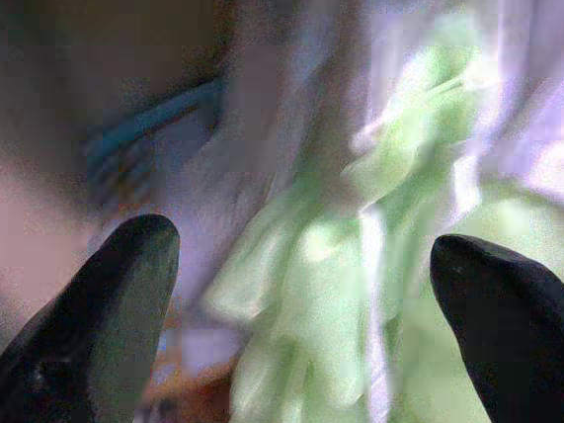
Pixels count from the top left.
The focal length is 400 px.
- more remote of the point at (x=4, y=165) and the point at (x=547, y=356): point at (x=4, y=165)
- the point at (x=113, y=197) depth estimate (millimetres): 556
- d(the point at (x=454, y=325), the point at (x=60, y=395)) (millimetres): 82
